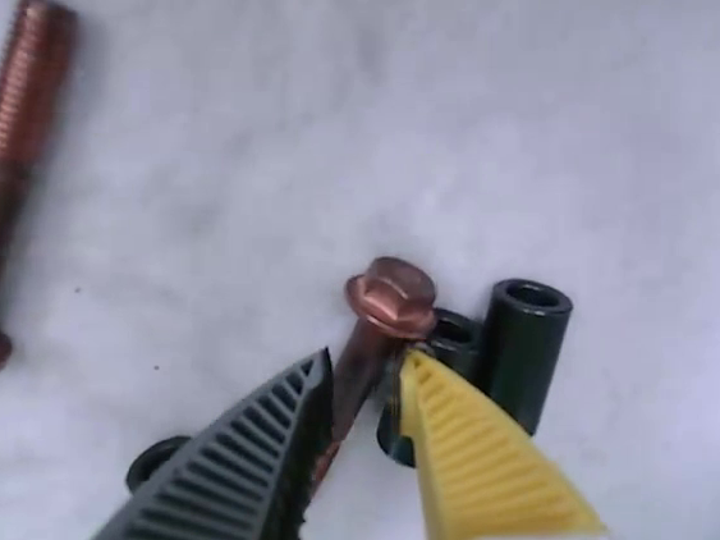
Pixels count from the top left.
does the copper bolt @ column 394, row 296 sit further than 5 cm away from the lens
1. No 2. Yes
2.
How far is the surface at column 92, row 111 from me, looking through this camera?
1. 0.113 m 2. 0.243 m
1.
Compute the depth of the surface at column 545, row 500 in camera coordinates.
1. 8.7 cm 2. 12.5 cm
1.
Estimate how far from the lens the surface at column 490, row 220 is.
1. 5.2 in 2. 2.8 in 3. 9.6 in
1.
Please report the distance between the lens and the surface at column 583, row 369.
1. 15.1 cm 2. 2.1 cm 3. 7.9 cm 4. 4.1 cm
1.
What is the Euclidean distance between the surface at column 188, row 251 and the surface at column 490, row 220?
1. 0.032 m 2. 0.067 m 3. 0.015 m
2.
